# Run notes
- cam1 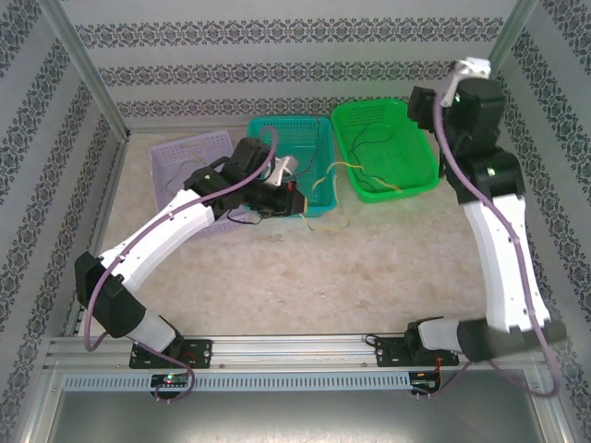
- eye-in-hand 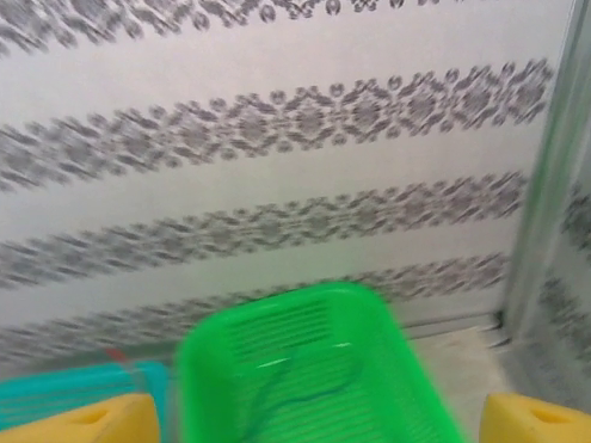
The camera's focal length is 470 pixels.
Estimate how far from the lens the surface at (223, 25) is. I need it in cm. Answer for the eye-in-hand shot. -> around 43.2 centimeters
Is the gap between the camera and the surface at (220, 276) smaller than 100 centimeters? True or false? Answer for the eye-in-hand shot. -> true
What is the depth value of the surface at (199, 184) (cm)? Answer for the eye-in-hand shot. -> around 52.7 centimeters
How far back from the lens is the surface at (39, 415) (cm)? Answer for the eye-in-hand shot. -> around 56.2 centimeters
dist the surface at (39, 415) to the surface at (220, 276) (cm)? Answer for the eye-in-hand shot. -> around 26.8 centimeters
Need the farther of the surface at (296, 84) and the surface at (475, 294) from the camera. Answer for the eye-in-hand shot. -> the surface at (475, 294)
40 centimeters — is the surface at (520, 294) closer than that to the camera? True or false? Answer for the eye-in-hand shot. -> false
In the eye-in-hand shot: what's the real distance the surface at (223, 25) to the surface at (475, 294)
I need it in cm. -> around 50.8 centimeters
